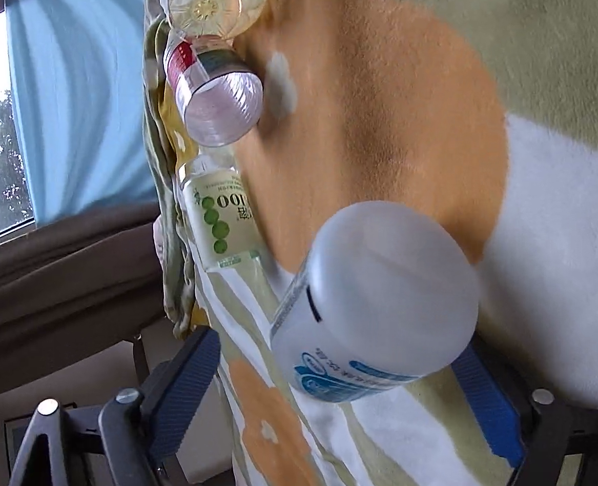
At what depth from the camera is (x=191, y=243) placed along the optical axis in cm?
72.3

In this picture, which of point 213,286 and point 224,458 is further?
point 224,458

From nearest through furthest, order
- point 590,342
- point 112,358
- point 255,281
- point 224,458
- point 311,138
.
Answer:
1. point 590,342
2. point 311,138
3. point 255,281
4. point 224,458
5. point 112,358

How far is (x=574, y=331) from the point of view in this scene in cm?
6.5

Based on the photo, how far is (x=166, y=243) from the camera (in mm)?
805

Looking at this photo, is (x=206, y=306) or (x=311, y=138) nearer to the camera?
(x=311, y=138)

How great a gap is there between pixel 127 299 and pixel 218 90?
3.861 ft

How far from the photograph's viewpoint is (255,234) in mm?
303

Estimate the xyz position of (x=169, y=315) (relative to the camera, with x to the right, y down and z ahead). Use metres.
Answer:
(-0.397, 0.216, 0.889)

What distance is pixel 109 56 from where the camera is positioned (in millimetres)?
782

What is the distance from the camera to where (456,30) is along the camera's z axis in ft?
0.244

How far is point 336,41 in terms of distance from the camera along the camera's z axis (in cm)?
12.7

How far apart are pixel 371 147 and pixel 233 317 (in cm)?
47.4

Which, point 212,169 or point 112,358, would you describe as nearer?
point 212,169

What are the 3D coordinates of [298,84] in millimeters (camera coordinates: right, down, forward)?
(-2, -93, 170)

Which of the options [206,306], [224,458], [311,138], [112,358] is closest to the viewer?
[311,138]

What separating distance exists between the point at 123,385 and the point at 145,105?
1.128 meters

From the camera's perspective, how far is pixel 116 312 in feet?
3.687

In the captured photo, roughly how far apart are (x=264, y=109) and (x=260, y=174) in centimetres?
5.9

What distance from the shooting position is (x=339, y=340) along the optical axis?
9.0 centimetres

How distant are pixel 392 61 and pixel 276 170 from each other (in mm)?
139

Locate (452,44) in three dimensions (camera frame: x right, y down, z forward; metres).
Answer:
(0.048, -0.065, 0.078)

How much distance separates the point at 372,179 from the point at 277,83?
0.344 ft
